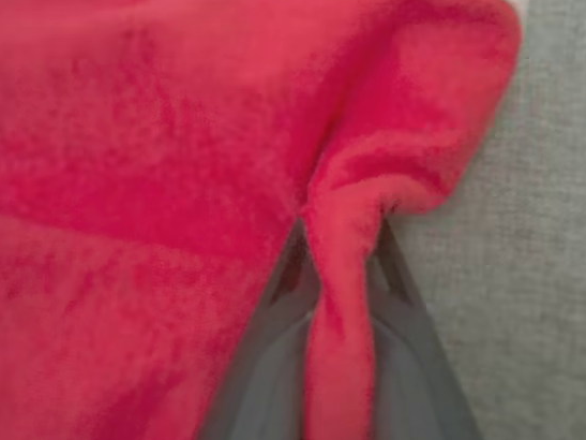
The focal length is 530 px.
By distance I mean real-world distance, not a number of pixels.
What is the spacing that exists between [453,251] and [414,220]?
1.0 centimetres

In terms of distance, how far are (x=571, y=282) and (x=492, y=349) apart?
0.067 ft

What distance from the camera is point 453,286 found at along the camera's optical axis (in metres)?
0.101

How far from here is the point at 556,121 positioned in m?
0.111

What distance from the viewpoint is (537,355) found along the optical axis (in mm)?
92

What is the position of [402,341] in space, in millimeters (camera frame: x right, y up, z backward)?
(15, -17, -72)

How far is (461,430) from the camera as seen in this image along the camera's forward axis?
61mm

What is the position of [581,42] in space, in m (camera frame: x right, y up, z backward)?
(0.069, 0.043, -0.119)

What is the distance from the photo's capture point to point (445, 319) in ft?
0.322

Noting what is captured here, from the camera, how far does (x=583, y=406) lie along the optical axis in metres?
0.086

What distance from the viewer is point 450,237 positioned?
105 mm

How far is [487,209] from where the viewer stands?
0.106 metres

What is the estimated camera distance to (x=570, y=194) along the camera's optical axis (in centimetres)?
10.3

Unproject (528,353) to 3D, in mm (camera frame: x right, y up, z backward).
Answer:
(43, -24, -92)
